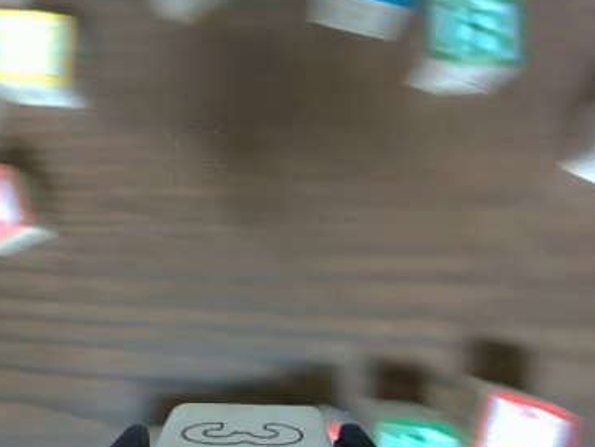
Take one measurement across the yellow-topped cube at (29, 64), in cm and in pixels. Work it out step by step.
Real size ≈ 3.7 cm
Edge pixels: (28, 103), (32, 10)
Size in pixels = √((32 - 28)² + (103 - 10)²) = 93 px
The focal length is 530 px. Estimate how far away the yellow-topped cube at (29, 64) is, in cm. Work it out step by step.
Depth = focal length · real size / size in pixels = 530 · 3.7 / 93 = 21.1 cm
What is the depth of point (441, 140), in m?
0.238
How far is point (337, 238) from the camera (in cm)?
23.9
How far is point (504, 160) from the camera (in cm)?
23.7
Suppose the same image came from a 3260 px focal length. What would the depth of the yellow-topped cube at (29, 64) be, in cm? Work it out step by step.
Depth = focal length · real size / size in pixels = 3260 · 3.7 / 93 = 129.7 cm
